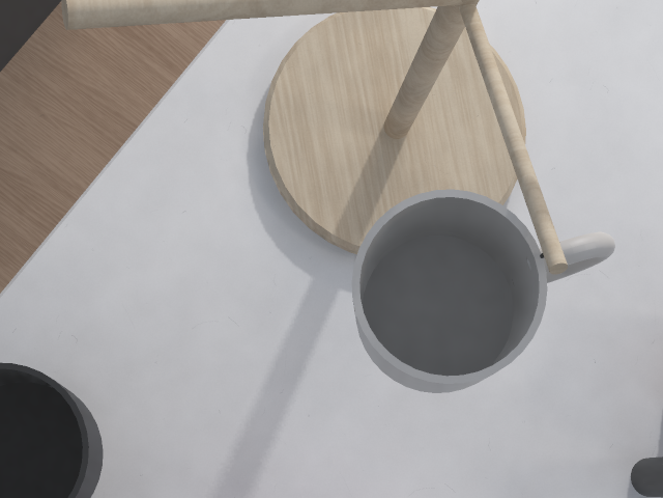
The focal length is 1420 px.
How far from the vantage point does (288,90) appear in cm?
81.2

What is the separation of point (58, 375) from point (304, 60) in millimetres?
225

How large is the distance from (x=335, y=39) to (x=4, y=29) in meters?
0.80

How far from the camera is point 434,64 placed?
0.67 meters

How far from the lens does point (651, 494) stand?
0.78 meters

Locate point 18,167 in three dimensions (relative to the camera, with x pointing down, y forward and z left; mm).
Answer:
(-91, 1595, 351)

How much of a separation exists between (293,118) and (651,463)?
0.909ft

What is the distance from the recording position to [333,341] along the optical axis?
804mm

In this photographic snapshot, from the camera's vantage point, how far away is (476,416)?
80.4 centimetres

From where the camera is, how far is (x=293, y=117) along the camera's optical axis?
0.81 meters

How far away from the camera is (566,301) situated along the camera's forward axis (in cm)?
81.9

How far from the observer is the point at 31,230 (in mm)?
1585

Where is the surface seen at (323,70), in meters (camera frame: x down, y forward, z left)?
(-0.103, 0.816, 0.004)

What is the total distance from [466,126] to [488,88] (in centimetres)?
25.4

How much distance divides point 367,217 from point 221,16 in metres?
0.27

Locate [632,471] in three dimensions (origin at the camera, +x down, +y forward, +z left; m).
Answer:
(0.126, 0.802, -0.171)

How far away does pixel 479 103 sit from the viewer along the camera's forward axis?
82.0cm
